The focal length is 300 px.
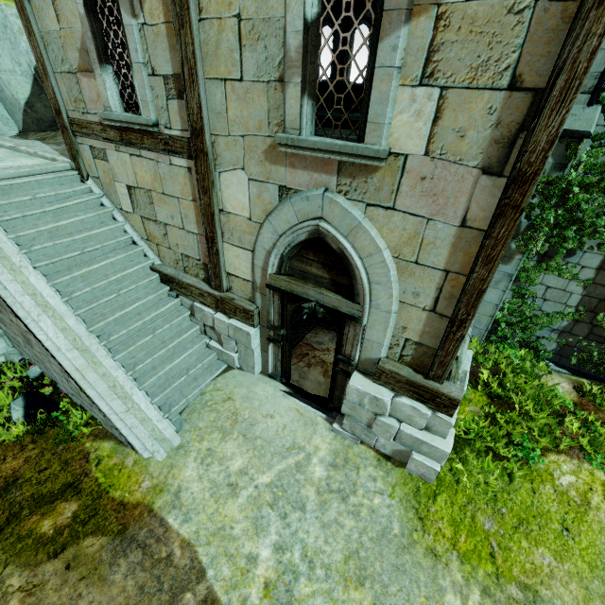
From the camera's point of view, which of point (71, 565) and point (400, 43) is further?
point (71, 565)

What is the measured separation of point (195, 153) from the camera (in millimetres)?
4770

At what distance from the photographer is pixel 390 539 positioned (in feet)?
14.7

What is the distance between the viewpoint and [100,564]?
4.09 metres

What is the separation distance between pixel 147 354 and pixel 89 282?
1863mm

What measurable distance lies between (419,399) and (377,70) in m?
4.24

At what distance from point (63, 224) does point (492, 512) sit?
930cm

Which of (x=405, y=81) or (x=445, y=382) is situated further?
(x=445, y=382)

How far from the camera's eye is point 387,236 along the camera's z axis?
3.89 metres

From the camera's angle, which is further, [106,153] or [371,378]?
[106,153]

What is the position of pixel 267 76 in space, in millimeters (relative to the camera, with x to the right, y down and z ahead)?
(-424, -2780, 3715)

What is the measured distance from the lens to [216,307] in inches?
247

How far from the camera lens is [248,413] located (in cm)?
603

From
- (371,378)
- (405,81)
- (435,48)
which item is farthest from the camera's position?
(371,378)

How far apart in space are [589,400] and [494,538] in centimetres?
391

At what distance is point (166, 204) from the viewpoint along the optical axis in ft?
19.3

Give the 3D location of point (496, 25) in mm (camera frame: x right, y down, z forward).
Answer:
(1629, -2319, 2537)

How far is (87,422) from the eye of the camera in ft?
18.7

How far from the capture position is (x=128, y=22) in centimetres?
435

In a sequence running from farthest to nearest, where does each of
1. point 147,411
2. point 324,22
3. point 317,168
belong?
point 324,22 → point 147,411 → point 317,168

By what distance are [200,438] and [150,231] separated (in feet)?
14.5

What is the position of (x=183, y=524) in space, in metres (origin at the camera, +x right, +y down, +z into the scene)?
(-1.77, 3.30, 4.51)

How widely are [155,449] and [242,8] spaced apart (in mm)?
6490
